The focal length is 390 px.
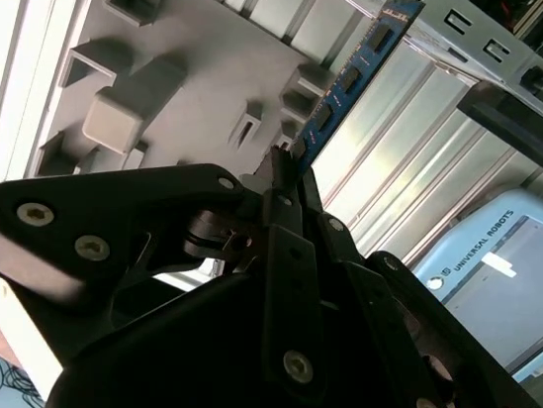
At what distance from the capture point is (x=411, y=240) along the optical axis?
0.43 metres

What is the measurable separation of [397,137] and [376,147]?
0.02m

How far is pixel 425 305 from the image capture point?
0.371ft

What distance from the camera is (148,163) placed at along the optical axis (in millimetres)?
375

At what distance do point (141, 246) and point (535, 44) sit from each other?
0.35 metres

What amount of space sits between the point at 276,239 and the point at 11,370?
194.2 cm

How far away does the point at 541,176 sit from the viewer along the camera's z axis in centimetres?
39.0

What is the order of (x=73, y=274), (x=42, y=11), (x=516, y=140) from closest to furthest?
(x=73, y=274) → (x=516, y=140) → (x=42, y=11)

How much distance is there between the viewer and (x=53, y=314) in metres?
0.07

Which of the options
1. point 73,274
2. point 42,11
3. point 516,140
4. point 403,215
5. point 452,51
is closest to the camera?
point 73,274

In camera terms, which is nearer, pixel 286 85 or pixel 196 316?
pixel 196 316

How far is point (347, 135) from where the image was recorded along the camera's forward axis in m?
0.37

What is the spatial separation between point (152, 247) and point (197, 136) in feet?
0.89

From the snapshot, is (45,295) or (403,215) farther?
(403,215)

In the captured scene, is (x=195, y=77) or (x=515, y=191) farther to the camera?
(x=515, y=191)

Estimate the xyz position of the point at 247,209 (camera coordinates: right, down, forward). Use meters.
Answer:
(-0.007, 0.002, 0.119)

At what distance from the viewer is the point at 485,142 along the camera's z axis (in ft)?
1.22

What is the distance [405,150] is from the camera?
14.76 inches

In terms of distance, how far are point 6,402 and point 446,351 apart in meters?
2.15

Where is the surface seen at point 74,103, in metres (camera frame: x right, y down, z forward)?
(-0.177, -0.090, 0.344)

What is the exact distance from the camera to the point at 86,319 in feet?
0.23

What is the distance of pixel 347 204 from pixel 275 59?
0.16 m

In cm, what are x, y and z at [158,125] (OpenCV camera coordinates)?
(-10.3, -7.2, 35.5)
